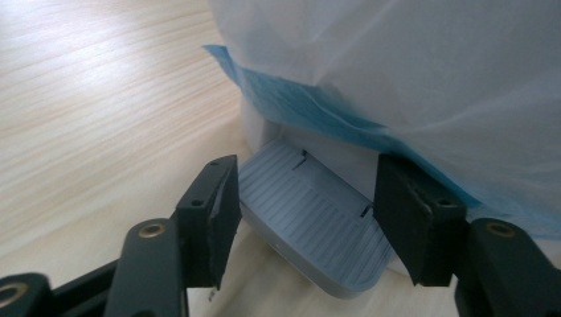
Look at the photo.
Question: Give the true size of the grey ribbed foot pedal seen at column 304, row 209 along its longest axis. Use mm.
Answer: 65 mm

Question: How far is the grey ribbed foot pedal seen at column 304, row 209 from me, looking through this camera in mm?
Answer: 108 mm

